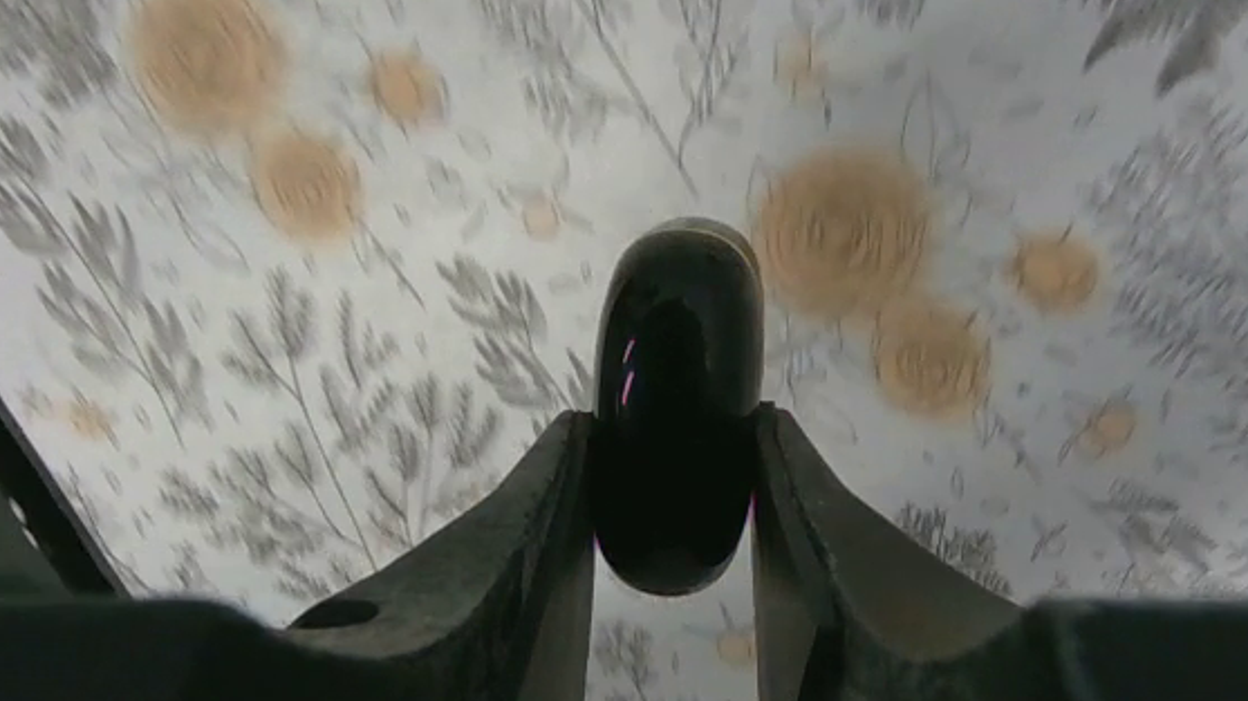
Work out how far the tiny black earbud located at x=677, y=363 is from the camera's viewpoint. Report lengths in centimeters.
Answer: Approximately 12.6 centimeters
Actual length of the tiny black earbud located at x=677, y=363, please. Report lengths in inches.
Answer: Approximately 2.1 inches
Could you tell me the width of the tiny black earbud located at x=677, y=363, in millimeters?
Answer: Approximately 21 millimeters
